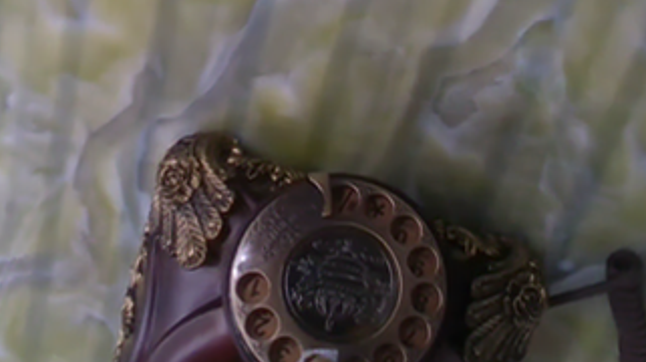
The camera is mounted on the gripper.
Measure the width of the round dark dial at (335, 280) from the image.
I'd put it at 4.2 centimeters.
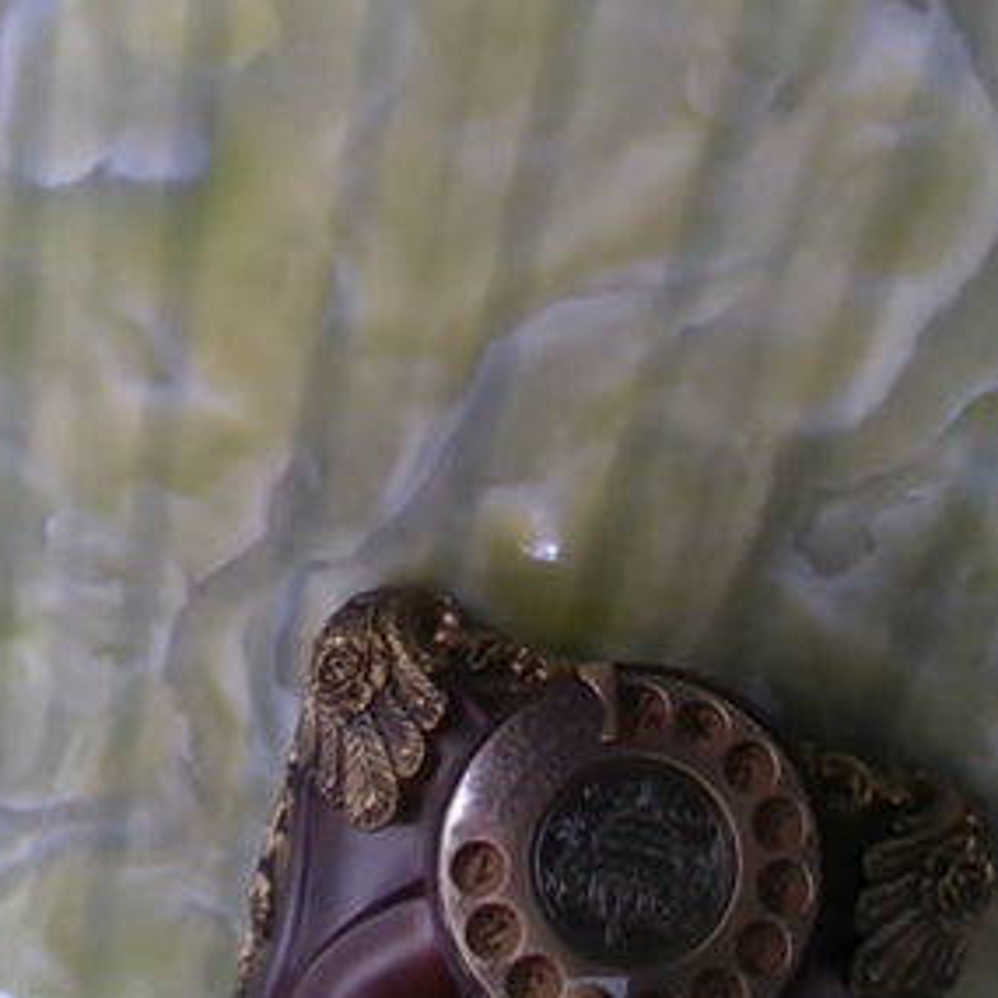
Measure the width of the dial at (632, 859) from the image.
I'd put it at 8.1 centimeters.
